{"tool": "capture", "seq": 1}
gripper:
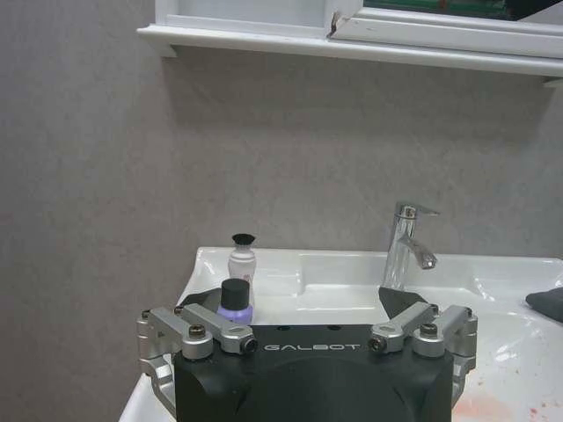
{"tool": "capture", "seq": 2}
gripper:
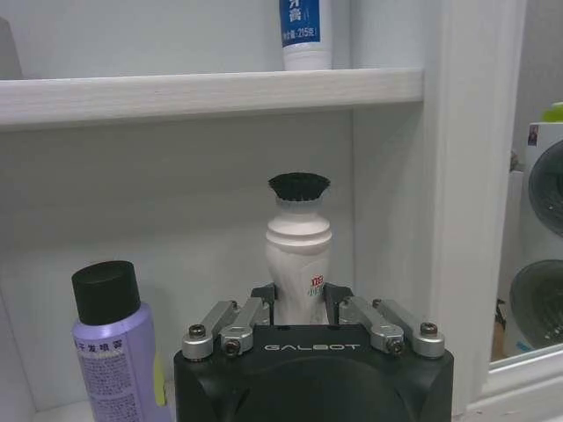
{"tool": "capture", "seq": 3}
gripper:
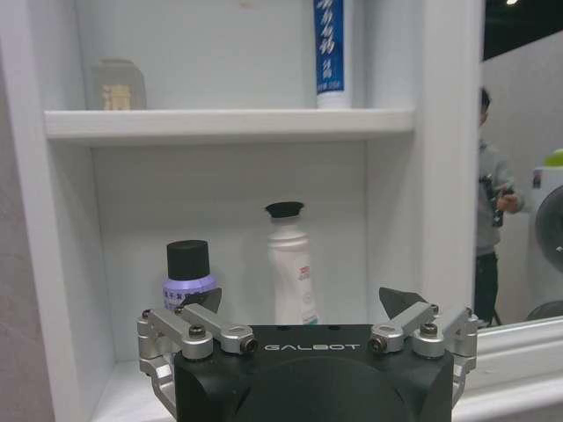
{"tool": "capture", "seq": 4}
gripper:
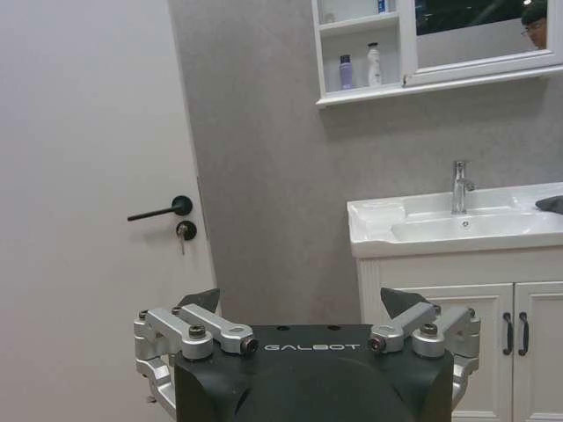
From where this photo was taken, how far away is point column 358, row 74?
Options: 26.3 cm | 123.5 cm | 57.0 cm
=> 123.5 cm
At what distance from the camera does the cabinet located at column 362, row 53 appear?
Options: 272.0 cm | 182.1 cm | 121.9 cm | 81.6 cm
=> 121.9 cm
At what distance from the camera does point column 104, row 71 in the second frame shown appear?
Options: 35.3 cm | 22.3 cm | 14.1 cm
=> 22.3 cm
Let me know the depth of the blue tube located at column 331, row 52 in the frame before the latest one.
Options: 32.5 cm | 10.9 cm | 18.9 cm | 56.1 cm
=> 32.5 cm
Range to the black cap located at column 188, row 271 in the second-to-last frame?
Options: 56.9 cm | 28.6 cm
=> 28.6 cm
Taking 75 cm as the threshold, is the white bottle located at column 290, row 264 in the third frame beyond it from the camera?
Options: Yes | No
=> No
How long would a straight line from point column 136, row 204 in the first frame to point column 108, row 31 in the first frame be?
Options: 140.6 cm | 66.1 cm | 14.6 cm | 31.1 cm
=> 31.1 cm
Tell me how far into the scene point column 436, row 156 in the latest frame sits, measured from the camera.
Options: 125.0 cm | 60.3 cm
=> 125.0 cm
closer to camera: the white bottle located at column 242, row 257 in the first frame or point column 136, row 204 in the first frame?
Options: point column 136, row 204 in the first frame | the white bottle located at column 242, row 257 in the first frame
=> the white bottle located at column 242, row 257 in the first frame
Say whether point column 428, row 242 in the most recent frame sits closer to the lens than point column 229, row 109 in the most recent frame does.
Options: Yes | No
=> Yes
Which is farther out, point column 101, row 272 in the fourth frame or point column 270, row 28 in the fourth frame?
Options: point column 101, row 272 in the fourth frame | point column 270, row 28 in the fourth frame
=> point column 270, row 28 in the fourth frame
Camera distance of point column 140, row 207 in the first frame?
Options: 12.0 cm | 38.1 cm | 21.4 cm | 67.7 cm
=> 67.7 cm
